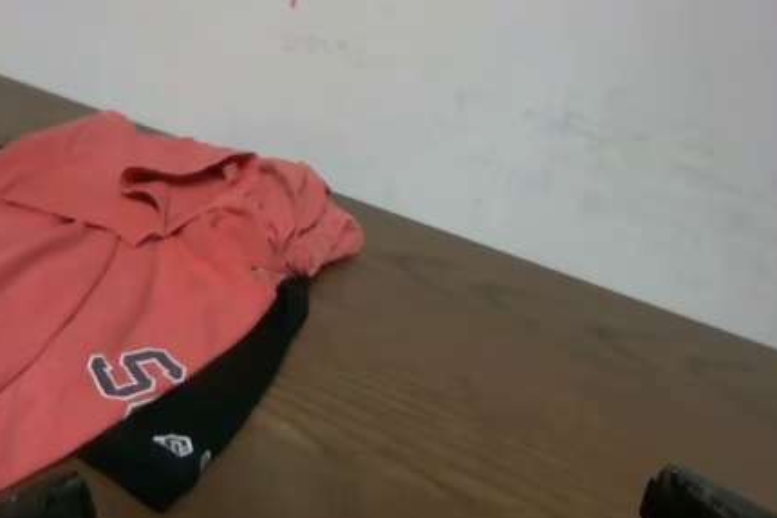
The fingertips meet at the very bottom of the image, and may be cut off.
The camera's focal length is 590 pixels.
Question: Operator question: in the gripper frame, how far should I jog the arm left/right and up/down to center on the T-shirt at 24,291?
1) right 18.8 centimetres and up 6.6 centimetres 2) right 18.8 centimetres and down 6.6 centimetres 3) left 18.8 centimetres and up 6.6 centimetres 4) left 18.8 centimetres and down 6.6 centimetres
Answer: 4) left 18.8 centimetres and down 6.6 centimetres

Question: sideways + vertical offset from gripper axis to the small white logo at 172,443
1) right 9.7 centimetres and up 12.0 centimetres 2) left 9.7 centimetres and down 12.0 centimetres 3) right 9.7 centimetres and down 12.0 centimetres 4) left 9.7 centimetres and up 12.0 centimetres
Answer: 2) left 9.7 centimetres and down 12.0 centimetres

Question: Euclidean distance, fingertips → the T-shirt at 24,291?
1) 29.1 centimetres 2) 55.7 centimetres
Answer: 1) 29.1 centimetres

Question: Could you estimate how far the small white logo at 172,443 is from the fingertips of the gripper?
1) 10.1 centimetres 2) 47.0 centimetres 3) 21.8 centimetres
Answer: 3) 21.8 centimetres

